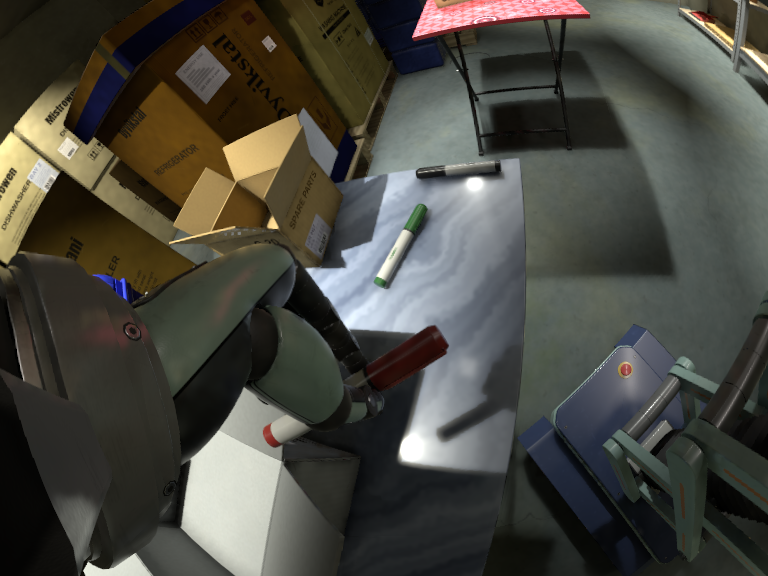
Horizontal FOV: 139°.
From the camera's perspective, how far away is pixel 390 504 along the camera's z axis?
0.979 ft

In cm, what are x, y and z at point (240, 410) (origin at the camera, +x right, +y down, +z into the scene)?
(-13.3, 11.3, 25.7)

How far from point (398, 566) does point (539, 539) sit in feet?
2.644

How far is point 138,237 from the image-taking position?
1.415 meters

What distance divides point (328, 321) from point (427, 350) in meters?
0.056

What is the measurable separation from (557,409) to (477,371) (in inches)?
23.07

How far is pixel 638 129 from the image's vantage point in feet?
3.673

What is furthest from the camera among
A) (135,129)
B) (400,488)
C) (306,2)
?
(306,2)

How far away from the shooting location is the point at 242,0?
812 millimetres

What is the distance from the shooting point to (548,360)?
3.113 feet

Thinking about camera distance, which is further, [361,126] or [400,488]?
[361,126]

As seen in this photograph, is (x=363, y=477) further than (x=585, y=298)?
No

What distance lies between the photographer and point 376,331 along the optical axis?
405mm

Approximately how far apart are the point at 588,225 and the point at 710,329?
0.652m

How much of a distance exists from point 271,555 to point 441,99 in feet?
7.376

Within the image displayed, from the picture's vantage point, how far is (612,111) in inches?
48.41

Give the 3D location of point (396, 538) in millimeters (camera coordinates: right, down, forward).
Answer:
(14, 280, 276)

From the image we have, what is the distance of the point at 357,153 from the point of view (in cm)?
163.3

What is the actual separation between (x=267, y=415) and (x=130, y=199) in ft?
10.323

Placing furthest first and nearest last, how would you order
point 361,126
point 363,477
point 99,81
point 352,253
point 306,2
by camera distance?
1. point 361,126
2. point 306,2
3. point 99,81
4. point 352,253
5. point 363,477

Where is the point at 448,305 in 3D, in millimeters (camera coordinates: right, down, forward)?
(78, 21, 379)

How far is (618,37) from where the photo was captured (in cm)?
145.8
